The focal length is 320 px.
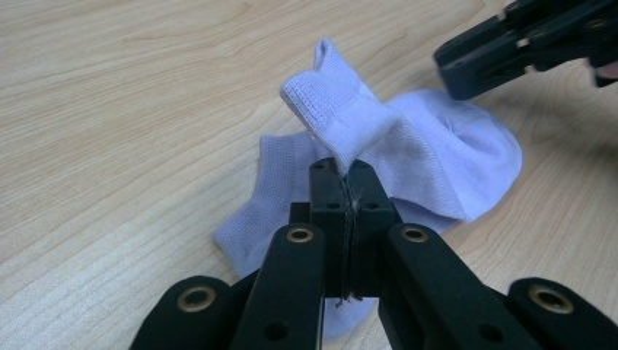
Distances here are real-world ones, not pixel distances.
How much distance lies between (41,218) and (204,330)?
13.1cm

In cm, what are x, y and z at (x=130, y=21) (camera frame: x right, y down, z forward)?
(-12.3, -10.6, 21.5)

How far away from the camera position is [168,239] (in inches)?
5.50

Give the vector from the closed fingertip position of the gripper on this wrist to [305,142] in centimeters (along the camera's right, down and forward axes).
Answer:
(-1.2, -2.5, 5.3)

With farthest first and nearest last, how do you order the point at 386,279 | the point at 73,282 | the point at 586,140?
1. the point at 586,140
2. the point at 73,282
3. the point at 386,279

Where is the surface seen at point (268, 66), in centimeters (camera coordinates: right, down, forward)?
(-2.7, -7.3, 21.3)

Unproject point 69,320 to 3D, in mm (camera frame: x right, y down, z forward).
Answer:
(-90, 54, 118)

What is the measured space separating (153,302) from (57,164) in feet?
0.279

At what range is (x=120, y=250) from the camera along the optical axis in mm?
134

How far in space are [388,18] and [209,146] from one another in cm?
20.0

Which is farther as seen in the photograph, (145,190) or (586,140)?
(586,140)

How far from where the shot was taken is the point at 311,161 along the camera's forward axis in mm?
163

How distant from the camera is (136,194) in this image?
5.85 inches

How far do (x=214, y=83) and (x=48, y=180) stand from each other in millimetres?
99

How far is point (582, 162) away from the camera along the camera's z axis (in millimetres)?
212

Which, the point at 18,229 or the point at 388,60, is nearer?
the point at 18,229

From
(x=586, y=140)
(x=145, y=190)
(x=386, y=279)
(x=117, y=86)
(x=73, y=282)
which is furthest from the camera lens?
(x=586, y=140)

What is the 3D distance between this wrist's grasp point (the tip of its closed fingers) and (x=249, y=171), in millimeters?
67

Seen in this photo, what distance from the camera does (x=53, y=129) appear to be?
6.32 inches

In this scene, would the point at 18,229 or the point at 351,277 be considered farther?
the point at 18,229

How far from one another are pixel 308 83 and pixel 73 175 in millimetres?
123

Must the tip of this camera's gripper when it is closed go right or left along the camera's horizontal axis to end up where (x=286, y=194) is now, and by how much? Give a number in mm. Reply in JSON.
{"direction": "left", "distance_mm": 20}

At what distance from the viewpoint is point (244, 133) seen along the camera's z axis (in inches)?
7.03

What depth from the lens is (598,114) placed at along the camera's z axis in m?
0.246

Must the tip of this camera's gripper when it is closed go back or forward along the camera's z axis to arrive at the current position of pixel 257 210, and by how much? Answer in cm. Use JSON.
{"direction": "forward", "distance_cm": 3.2}

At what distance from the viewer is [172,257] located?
0.446ft

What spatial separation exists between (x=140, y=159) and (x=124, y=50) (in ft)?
0.288
